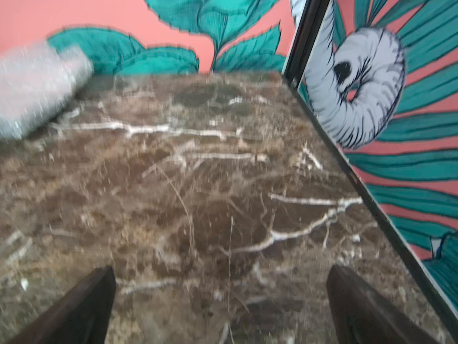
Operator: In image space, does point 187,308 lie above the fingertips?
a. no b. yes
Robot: a
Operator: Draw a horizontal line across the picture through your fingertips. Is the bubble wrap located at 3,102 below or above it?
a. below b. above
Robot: b
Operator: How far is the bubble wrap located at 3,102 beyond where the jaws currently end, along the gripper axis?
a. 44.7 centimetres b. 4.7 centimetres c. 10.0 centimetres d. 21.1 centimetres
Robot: d
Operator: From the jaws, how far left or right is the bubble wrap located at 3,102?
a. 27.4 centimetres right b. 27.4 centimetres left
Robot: b
